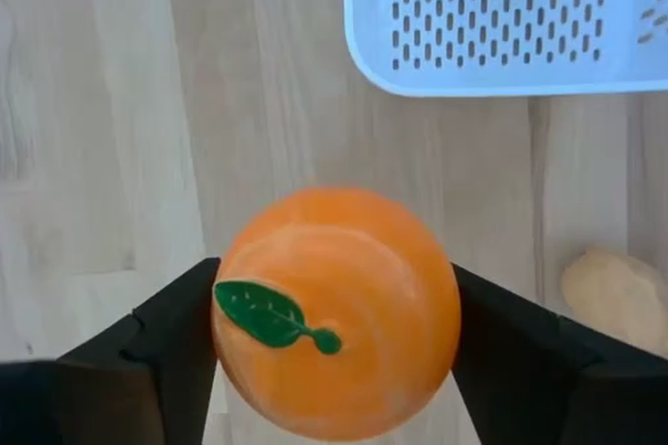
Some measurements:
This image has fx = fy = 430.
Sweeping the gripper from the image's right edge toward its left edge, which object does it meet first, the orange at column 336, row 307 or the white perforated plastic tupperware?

the white perforated plastic tupperware

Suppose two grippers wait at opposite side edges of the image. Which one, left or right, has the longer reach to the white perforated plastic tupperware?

left

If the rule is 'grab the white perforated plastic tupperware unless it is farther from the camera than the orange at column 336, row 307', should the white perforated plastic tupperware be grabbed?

no

